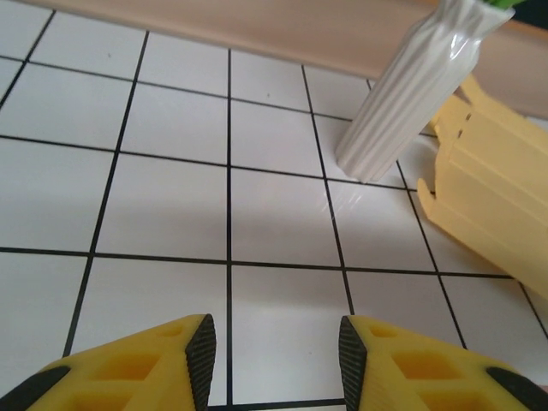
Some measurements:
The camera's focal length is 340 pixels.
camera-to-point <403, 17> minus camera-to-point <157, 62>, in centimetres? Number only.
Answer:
7.5
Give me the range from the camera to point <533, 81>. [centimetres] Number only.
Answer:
55.4
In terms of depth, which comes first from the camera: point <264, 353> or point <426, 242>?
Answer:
point <264, 353>
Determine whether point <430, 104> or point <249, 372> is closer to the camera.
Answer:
point <249, 372>
